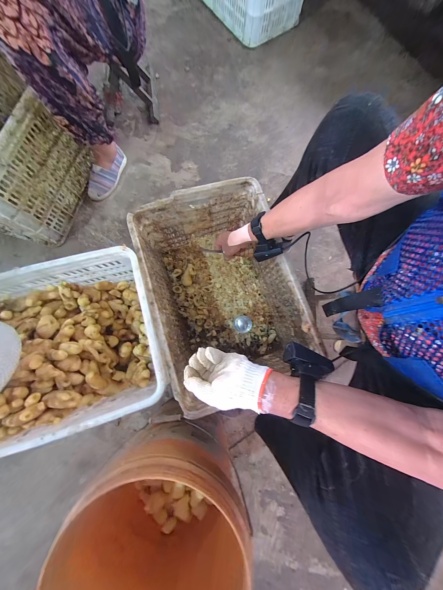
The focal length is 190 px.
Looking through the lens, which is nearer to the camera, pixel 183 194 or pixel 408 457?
pixel 408 457

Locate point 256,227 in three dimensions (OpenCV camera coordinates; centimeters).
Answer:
(7.8, -15.0, 41.6)

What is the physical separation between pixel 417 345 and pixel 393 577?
0.251 m

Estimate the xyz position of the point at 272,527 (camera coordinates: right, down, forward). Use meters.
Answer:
(0.163, 0.742, 0.596)

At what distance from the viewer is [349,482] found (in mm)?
253

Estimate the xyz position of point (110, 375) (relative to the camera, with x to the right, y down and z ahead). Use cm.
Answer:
(-32.1, 23.3, 54.3)

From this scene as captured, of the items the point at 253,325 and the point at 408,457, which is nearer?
the point at 408,457

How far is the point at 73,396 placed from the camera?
17.58 inches

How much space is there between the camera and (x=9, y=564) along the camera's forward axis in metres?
0.576

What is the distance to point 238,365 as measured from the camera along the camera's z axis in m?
0.300

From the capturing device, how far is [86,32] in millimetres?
466

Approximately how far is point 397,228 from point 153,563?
0.846m

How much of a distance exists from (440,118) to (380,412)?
0.313m

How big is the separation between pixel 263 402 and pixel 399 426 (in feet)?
0.524

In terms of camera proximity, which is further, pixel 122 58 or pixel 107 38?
pixel 122 58

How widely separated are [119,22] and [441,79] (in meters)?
1.554

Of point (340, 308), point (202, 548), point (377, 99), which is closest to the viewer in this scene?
point (377, 99)

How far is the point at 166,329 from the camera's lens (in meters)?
0.445

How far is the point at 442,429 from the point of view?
211mm

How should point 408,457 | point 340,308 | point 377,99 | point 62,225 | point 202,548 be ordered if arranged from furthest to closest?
point 62,225 > point 202,548 > point 340,308 > point 377,99 > point 408,457

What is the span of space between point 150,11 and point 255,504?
2.281 metres

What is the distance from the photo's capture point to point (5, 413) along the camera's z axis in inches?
15.91

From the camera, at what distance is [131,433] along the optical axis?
63.6 centimetres
